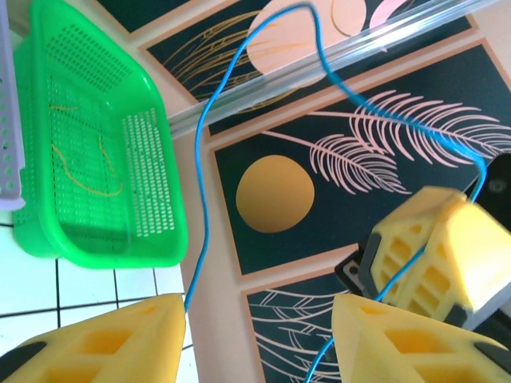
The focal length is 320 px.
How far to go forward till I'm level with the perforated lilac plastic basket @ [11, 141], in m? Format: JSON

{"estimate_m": 0.236}

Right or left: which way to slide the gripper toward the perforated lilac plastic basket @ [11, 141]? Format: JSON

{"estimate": "left"}

